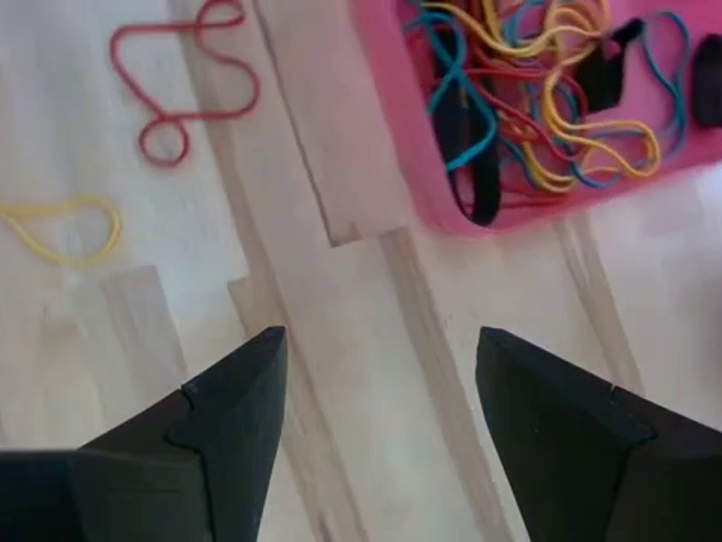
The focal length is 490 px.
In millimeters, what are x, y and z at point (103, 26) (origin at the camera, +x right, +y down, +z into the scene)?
(-136, -129, 250)

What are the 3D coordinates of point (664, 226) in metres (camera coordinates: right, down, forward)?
(0.179, -0.026, 0.293)

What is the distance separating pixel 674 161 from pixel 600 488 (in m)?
0.293

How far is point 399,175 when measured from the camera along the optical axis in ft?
0.885

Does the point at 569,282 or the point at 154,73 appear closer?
the point at 154,73

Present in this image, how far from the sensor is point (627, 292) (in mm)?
286

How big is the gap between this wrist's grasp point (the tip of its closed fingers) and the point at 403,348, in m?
0.155

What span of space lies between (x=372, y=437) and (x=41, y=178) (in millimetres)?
214

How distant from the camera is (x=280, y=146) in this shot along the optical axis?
10.25 inches

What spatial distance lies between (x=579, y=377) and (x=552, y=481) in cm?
1.7

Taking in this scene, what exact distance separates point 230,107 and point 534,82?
0.165m

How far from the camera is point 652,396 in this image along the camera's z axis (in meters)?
0.283

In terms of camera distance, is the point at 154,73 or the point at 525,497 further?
the point at 154,73

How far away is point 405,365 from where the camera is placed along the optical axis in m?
0.262

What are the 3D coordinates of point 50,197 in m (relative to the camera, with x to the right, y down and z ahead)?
(-0.156, -0.037, 0.239)

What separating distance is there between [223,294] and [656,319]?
0.806 ft

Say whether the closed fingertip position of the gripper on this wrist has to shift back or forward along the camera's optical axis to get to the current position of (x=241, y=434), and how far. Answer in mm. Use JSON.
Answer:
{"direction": "back", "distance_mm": 38}

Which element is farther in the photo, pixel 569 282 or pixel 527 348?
pixel 569 282

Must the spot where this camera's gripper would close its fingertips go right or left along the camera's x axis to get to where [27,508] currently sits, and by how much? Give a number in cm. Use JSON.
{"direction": "left", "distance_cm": 3.1}

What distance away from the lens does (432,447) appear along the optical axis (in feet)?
0.854

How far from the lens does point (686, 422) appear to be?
6.6 centimetres

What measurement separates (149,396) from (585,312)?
0.239 metres

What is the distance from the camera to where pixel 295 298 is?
0.255 m

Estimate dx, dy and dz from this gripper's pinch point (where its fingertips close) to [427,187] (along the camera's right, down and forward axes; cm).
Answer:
(2.8, -6.2, 14.7)

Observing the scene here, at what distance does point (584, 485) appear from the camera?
0.069 meters

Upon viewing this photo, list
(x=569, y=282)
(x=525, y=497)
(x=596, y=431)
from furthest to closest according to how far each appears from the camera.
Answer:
(x=569, y=282) → (x=525, y=497) → (x=596, y=431)

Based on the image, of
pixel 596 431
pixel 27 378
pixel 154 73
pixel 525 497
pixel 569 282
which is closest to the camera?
pixel 596 431
